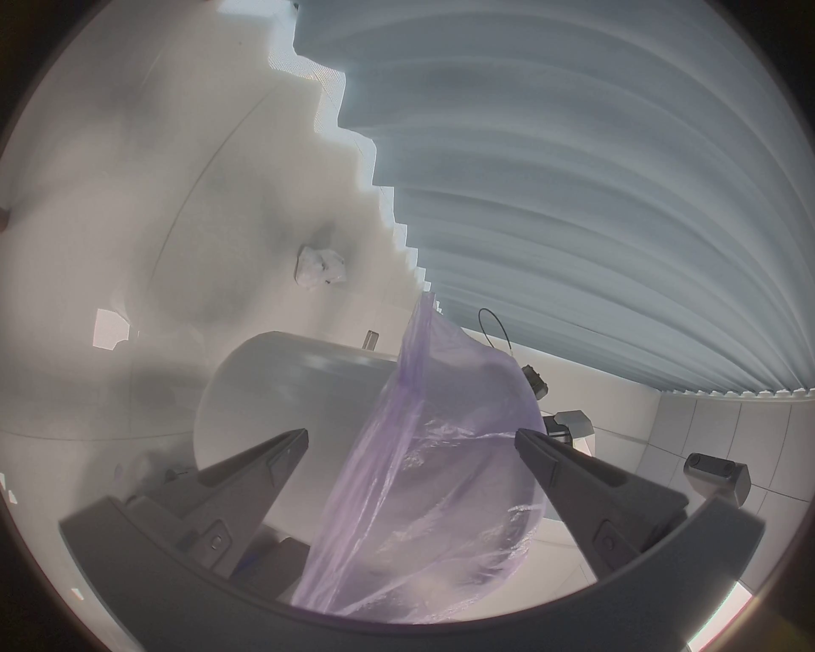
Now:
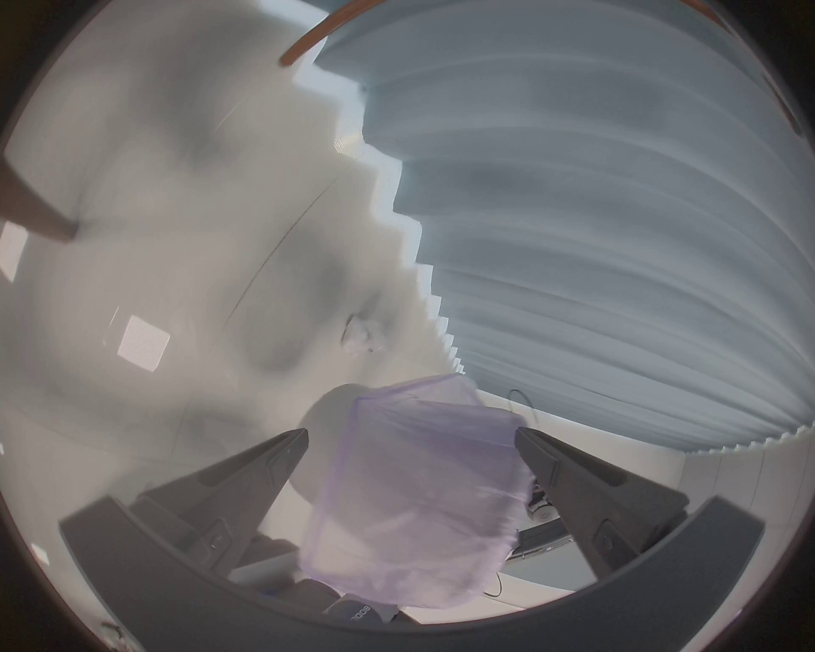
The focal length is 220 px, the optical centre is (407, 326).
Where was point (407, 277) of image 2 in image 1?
[365, 200]
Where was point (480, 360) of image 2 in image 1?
[454, 293]
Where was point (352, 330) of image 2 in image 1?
[305, 261]
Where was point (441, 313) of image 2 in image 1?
[409, 243]
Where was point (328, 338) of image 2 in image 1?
[279, 274]
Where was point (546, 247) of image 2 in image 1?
[518, 158]
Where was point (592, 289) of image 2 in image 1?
[571, 205]
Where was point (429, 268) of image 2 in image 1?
[391, 190]
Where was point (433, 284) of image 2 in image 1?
[396, 208]
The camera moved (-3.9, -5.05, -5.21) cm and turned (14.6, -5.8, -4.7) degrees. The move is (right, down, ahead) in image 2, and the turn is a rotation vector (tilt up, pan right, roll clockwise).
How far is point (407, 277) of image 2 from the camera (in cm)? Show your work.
Match in image 1: (365, 200)
Lens distortion: too large to triangulate
Depth ≈ 82.5 cm
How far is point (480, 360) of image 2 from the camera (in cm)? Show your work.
Match in image 1: (454, 293)
Lens distortion: small
With the camera's turn undone = (454, 293) rotated by (-14.6, 5.8, 4.7) degrees = (478, 354)
Parallax in y = 354 - 360 = -6 px, too small to triangulate
Depth ≈ 139.1 cm
